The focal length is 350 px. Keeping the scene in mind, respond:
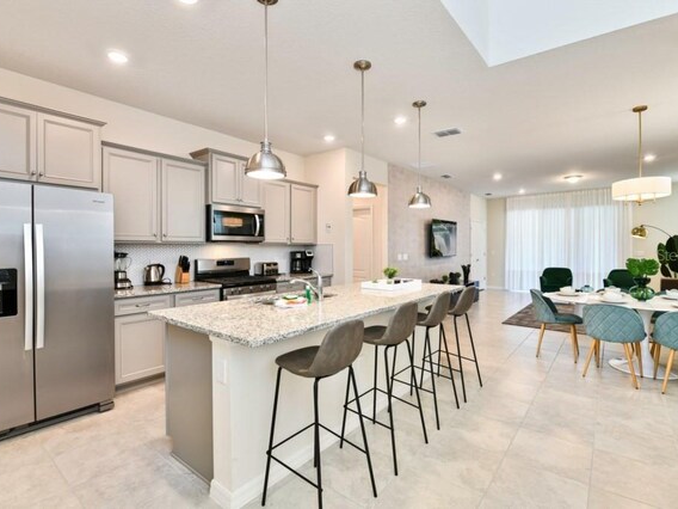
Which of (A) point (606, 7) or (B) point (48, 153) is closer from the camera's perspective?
(A) point (606, 7)

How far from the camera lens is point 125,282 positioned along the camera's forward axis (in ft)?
11.7

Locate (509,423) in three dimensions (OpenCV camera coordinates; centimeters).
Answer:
(130, 129, 267)

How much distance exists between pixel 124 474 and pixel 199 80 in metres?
3.04

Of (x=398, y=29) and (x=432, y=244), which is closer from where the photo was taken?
(x=398, y=29)

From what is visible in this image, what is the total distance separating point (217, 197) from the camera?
4.18 metres

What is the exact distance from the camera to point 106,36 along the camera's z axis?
2.53 meters

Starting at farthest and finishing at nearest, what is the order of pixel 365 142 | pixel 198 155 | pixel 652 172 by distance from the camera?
pixel 652 172 > pixel 365 142 > pixel 198 155

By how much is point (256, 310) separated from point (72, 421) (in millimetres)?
1874

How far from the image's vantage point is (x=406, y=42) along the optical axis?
255 cm

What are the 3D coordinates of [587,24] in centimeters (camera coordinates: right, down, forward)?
(176, -162, 247)

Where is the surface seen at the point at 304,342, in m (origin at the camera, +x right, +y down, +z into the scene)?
(-0.22, 0.56, 2.27)

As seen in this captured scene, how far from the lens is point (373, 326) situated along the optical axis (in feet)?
8.93

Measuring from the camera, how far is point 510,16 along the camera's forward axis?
275 cm

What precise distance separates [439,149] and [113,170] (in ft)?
13.9

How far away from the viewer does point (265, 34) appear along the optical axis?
7.40 ft

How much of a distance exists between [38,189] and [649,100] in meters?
5.54

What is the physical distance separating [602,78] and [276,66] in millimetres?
2837

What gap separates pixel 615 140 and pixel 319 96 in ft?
14.1

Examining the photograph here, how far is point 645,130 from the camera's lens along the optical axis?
445 centimetres

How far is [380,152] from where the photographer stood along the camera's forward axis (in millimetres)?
5474

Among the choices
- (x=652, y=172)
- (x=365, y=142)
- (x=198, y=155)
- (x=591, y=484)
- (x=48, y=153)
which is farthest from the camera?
(x=652, y=172)

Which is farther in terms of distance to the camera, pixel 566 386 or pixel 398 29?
pixel 566 386
